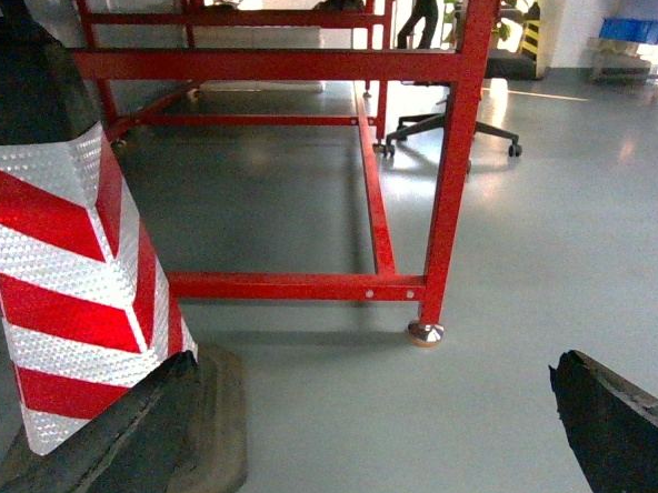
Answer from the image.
> Please report the distance between the lens and the surface at x=233, y=389. Answer in a sentence.
The camera is 80.6 cm from the surface at x=233, y=389.
> Find the depth of the surface at x=243, y=469. Tell me briefly.
Approximately 66.9 cm.
> Give me the depth of the surface at x=11, y=97. Answer in a sentence.
The surface at x=11, y=97 sits about 44.5 cm away.
> More than 40 cm between the camera and the surface at x=192, y=448?
yes
> Checking: how far is the surface at x=385, y=366 from my camera right now? Tell me briefly.
89.3 cm, roughly.
> What depth does the camera see the surface at x=438, y=297 at? Tell me briefly.
Roughly 89.7 cm from the viewpoint.
> The surface at x=438, y=297 from the surface at x=233, y=389, distance? Answer in a sentence.
It's about 43.4 cm.
> Camera-to-surface at x=347, y=167 range? Answer in a sentence.
The depth is 192.9 cm.
